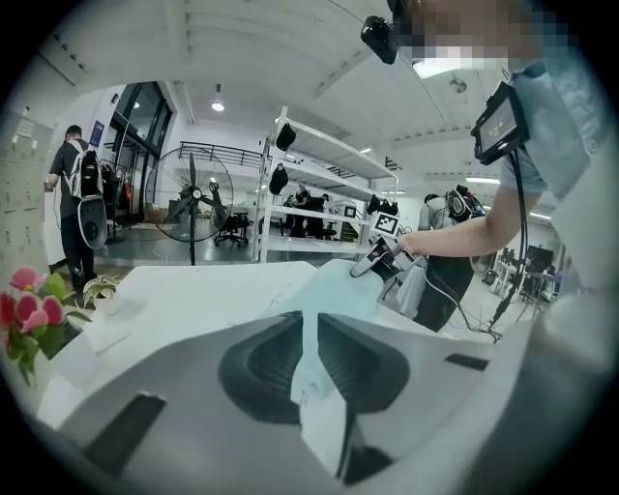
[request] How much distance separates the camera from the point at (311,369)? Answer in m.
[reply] 0.18 meters
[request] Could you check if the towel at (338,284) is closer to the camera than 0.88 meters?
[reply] yes
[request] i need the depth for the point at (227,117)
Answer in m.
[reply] 4.63 meters
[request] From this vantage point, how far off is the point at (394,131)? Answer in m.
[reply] 2.18 meters
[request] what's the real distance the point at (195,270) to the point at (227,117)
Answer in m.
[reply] 7.66 meters
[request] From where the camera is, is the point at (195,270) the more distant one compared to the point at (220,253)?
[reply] no
